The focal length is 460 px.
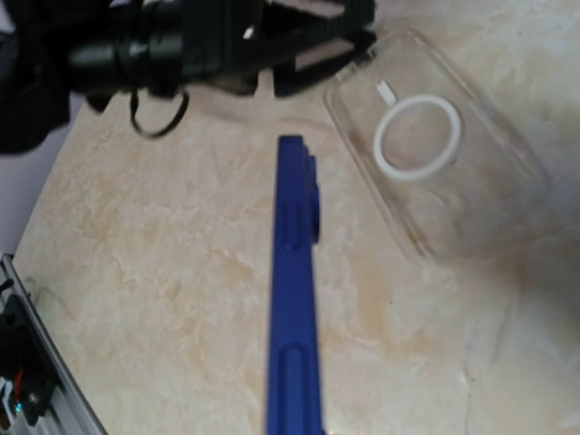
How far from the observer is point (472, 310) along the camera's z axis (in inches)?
8.40

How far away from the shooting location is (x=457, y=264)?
0.226m

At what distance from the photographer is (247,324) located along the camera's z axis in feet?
0.983

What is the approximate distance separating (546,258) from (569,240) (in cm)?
1.4

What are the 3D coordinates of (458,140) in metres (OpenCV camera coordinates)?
(0.096, -0.043, 0.247)

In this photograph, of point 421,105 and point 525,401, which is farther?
point 421,105

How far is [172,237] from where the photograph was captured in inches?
15.02

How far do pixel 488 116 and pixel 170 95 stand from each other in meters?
0.196

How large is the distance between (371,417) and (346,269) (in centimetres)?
8.4

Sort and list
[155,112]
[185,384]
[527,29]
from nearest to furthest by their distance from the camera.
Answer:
1. [527,29]
2. [185,384]
3. [155,112]

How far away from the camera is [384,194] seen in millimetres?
266

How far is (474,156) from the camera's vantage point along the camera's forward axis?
9.36 inches

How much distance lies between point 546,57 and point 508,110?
0.038m

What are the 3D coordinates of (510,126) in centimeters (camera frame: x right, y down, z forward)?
(12.0, -4.9, 22.9)

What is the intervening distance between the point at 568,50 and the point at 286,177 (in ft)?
0.672

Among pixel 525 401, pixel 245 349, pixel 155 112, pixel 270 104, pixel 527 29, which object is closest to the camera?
pixel 525 401

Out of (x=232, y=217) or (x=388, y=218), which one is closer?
(x=388, y=218)

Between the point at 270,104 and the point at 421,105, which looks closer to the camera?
the point at 421,105

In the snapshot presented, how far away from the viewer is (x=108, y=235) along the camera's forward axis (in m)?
0.453

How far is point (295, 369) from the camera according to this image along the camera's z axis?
6.4 centimetres

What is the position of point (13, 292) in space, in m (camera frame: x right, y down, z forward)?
(-0.367, 0.100, 0.566)

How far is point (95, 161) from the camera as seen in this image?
1.738 feet

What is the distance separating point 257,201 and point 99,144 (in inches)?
12.00
